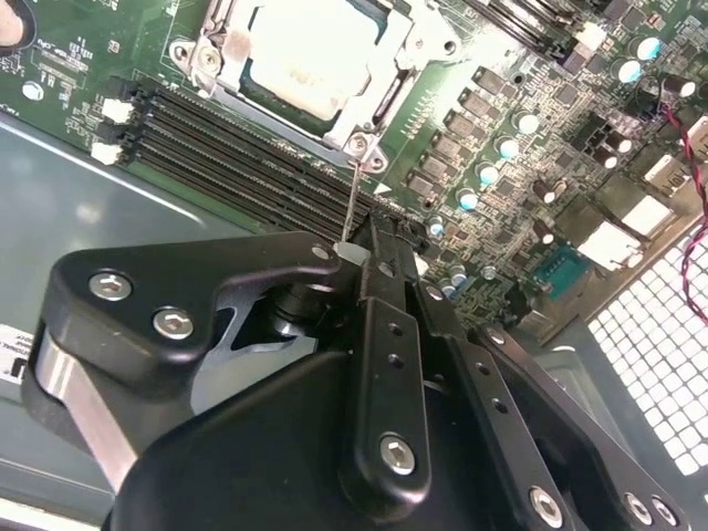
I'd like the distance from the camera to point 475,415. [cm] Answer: 7.9 centimetres
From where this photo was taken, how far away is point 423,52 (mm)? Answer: 172 millimetres
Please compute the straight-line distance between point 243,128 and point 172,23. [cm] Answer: 4.8 centimetres
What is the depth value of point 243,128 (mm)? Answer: 194 millimetres
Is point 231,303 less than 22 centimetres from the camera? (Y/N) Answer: Y
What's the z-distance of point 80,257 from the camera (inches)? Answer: 2.8 inches
